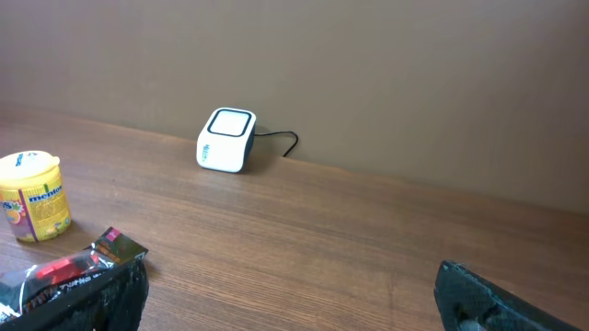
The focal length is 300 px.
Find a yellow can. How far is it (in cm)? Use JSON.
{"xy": [31, 187], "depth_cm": 31.5}
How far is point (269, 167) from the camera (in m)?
0.593
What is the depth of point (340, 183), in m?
0.572
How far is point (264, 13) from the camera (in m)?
0.558
